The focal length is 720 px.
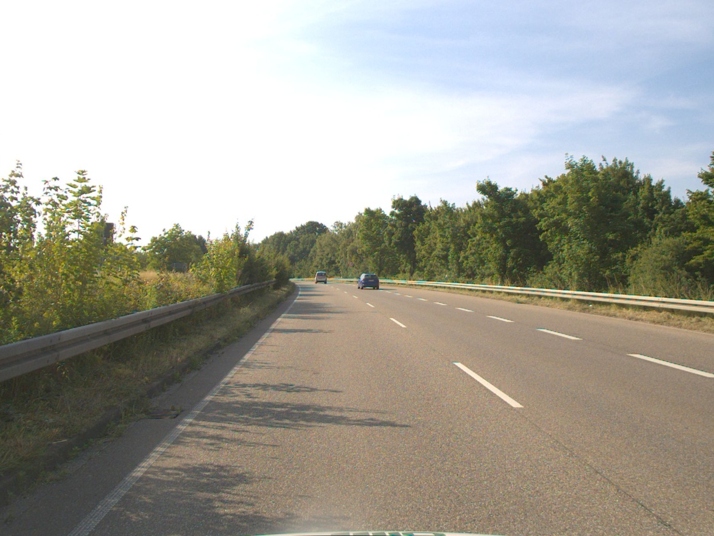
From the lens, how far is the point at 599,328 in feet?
67.4

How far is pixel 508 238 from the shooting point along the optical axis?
48615mm

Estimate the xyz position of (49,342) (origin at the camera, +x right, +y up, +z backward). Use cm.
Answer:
(-303, -70, -707)

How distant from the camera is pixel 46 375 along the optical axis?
784 cm

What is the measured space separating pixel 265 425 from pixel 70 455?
216 centimetres

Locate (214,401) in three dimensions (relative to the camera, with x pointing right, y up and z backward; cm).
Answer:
(-174, -155, -880)

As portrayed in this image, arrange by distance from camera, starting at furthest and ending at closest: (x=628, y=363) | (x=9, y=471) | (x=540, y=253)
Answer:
(x=540, y=253) > (x=628, y=363) > (x=9, y=471)

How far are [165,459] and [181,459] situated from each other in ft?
0.47

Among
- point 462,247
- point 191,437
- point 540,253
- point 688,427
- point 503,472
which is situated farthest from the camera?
point 462,247

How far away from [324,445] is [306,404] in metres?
1.97

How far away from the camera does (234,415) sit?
7.93m

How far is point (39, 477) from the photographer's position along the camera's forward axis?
5312 millimetres

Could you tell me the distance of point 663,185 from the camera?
4205 cm

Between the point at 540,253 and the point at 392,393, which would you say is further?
the point at 540,253

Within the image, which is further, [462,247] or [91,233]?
[462,247]

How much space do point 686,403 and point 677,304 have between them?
578 inches

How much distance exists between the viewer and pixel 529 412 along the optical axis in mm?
8171

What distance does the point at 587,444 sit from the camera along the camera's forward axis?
21.7ft

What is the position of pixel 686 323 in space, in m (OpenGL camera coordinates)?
(9.45, -1.52, -20.76)

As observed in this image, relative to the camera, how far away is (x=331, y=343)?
1583 cm

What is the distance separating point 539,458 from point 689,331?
1548 centimetres

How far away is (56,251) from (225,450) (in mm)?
4074

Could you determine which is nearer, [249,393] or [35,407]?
[35,407]
